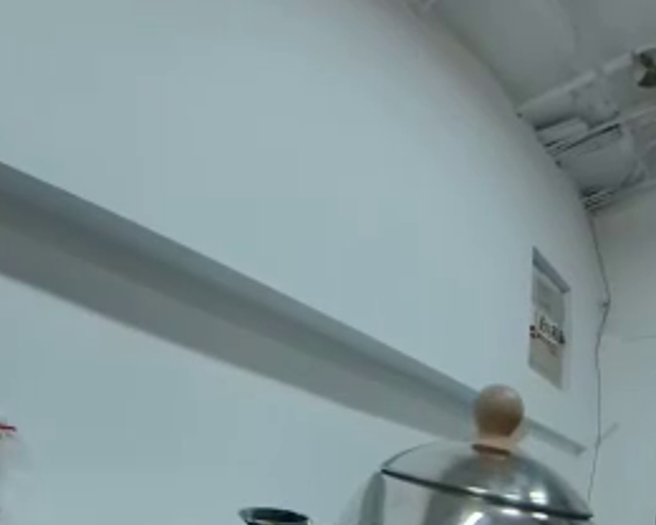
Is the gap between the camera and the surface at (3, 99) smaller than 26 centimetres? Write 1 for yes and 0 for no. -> 0
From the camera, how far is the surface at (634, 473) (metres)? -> about 1.452 metres
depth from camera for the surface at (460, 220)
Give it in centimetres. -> about 129.2 centimetres
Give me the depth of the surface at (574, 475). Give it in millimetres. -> about 1566 millimetres
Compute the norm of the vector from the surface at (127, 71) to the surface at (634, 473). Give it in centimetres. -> about 251.7 centimetres
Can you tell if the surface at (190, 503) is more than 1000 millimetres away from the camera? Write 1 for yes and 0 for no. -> 0
